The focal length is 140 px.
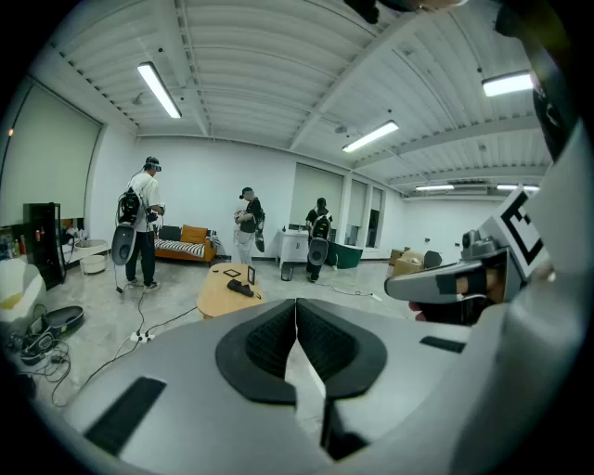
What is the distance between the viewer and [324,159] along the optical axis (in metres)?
3.311

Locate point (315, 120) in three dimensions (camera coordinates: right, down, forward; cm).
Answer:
(32.1, -183.1, 185.8)

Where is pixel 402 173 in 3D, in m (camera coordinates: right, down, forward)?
(3.341, -1.897, 3.539)

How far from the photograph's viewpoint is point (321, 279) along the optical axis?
101.44 inches

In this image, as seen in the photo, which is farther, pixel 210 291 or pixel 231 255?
pixel 231 255

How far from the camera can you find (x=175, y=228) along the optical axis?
94.88 inches

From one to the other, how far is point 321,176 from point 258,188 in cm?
176.7

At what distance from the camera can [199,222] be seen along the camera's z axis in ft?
8.714

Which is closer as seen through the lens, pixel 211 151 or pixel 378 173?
pixel 211 151

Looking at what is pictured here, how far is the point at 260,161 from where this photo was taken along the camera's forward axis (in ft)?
9.730

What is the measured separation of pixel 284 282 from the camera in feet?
7.558

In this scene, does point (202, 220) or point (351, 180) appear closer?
point (202, 220)

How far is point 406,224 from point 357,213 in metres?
2.613

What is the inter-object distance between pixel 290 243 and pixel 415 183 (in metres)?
4.256

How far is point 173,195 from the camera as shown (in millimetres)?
2363

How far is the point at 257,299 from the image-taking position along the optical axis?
1.001 meters

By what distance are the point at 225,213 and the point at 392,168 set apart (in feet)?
15.064

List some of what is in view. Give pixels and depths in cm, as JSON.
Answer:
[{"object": "umbrella", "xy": [239, 288], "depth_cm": 103.6}]
